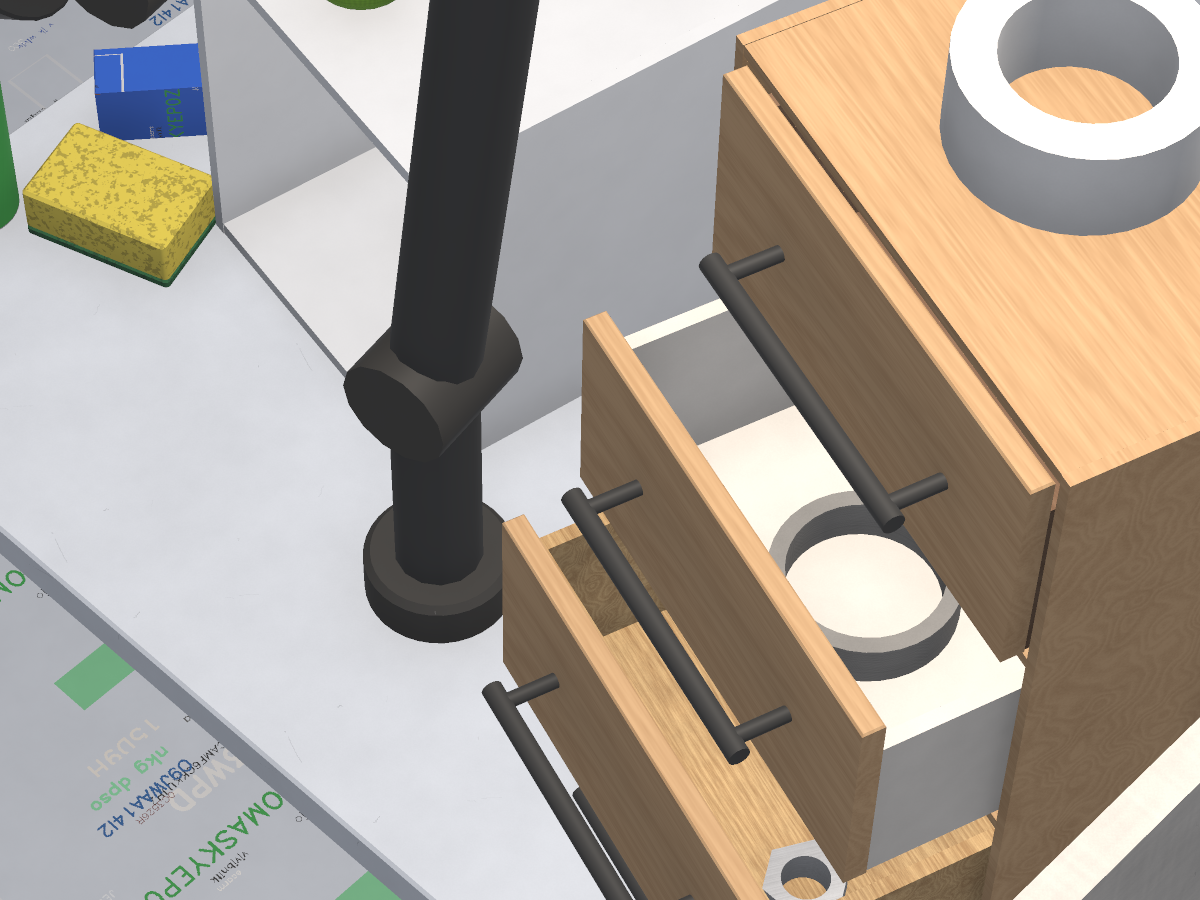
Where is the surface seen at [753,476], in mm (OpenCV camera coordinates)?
(74, 13, 1836)

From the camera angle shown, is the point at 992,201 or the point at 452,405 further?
the point at 452,405

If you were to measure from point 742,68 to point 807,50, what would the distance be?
0.029 m

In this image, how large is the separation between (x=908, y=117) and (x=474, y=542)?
1.721 ft

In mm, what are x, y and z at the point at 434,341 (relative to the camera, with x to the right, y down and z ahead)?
(-83, -54, 1908)

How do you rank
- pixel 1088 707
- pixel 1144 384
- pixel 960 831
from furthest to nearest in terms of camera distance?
pixel 960 831, pixel 1088 707, pixel 1144 384

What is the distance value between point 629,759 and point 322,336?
0.518 m

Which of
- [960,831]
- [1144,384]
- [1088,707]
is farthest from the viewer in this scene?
[960,831]

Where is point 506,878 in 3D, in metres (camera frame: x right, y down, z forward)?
(-0.050, 0.227, 2.016)

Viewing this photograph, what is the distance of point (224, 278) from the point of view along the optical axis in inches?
88.94

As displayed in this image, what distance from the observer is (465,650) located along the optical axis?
2102mm

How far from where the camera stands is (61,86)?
324.1 centimetres

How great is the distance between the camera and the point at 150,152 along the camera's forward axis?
226.7 centimetres

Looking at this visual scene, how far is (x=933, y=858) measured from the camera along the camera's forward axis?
175.0cm

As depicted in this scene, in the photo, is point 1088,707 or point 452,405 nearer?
point 1088,707

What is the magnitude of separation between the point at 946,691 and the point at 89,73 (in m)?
1.661

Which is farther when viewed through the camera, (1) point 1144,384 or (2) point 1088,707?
(2) point 1088,707

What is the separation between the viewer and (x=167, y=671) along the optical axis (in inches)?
82.36

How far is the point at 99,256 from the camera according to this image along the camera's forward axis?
2.261 metres

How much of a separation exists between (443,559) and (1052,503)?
0.589 meters

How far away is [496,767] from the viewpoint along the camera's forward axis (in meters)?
2.057

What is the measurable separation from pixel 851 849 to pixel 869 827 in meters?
0.015

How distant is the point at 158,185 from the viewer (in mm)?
2252
